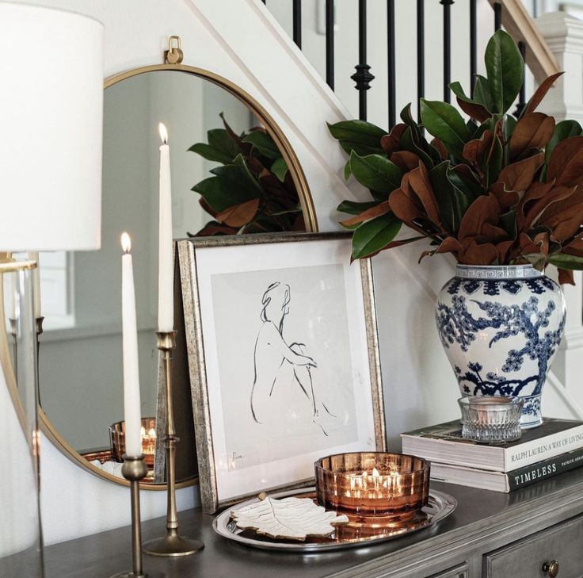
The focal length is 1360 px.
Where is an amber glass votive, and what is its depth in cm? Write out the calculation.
Position in the image: (372, 483)
Opposite edges: (316, 481), (428, 485)
Size in pixels = √((428 − 316)² + (485 − 481)²) = 112 px
Physical size ≈ 16.6 cm
Depth = focal length × physical size / size in pixels = 1360 × 16.6 / 112 = 201.6 cm
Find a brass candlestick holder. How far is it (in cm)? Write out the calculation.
Position in the image: (170, 442)
Opposite edges: (165, 331), (173, 555)
Size in pixels = √((173 − 165)² + (555 − 331)²) = 224 px
Physical size ≈ 31.6 cm
Depth = focal length × physical size / size in pixels = 1360 × 31.6 / 224 = 191.9 cm
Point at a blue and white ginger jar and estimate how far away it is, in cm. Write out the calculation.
Position in the image: (502, 331)
Opposite edges: (485, 266), (526, 426)
Size in pixels = √((526 − 485)² + (426 − 266)²) = 165 px
Physical size ≈ 28.5 cm
Depth = focal length × physical size / size in pixels = 1360 × 28.5 / 165 = 234.9 cm
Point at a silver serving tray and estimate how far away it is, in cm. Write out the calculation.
Position in the image: (341, 533)
Opposite edges: (217, 533), (457, 504)
Size in pixels = √((457 − 217)² + (533 − 504)²) = 242 px
Physical size ≈ 34.5 cm
Depth = focal length × physical size / size in pixels = 1360 × 34.5 / 242 = 193.9 cm
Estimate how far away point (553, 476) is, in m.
2.268
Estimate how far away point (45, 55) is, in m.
1.525
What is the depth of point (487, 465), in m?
2.189
